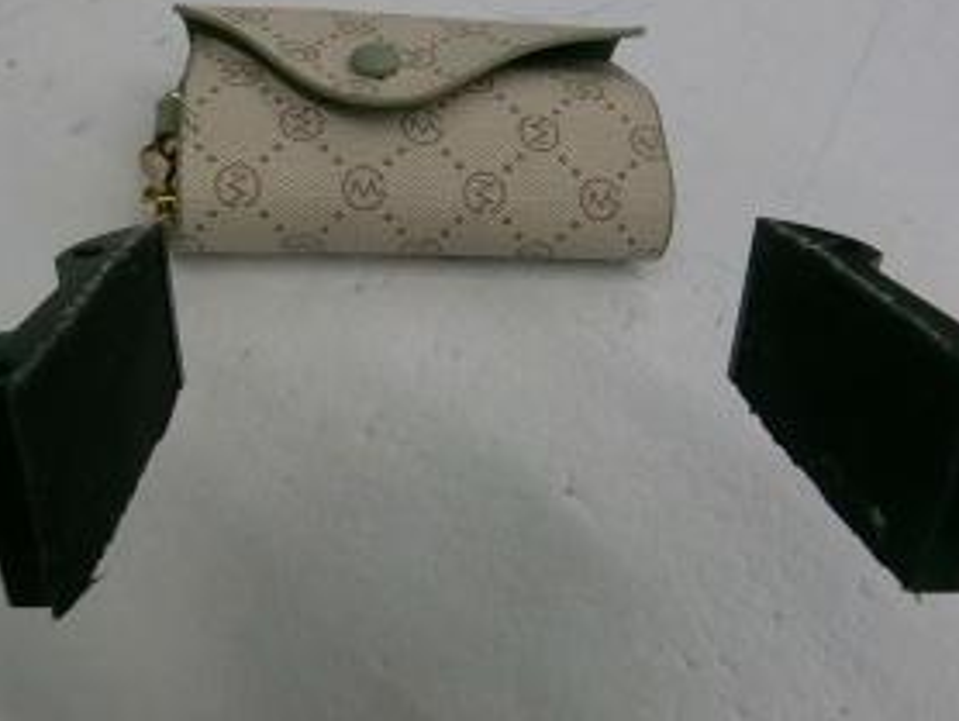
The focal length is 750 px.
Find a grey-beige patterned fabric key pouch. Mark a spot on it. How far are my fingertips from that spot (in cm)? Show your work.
Where the fingertips would meet: pixel (454, 350), depth ≈ 11.2 cm
Grey-beige patterned fabric key pouch: pixel (374, 132), depth ≈ 14.7 cm
Forward = object depth - fingertip depth = 14.7 - 11.2 = 3.5 cm
Right of the fingertips ≈ -1.3 cm
Down from the fingertips ≈ -4.0 cm
Total distance = √(forward² + right² + down²) = √(3.5² + (-1.3)² + (-4.0)²) = 5.5 cm
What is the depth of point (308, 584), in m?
0.121
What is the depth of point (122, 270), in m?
0.090
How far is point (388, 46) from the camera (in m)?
0.153
